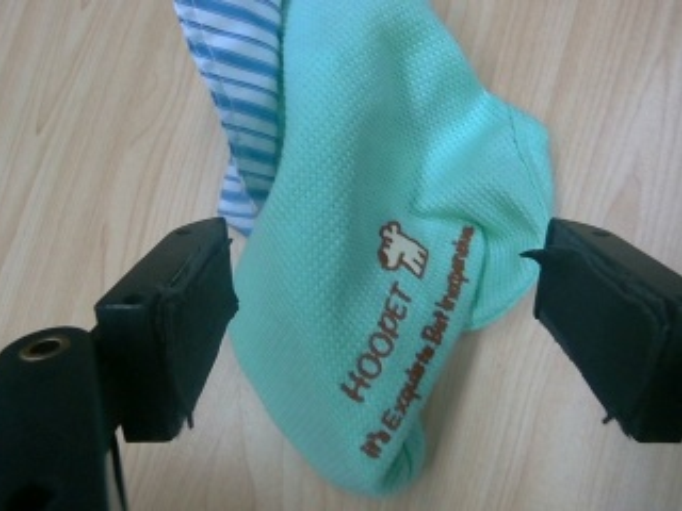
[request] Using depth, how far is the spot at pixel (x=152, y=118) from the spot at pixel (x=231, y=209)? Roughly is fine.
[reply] ~8 cm
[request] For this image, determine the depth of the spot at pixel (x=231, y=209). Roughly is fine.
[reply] I'd say 21 cm.
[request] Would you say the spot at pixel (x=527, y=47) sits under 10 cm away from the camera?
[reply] no
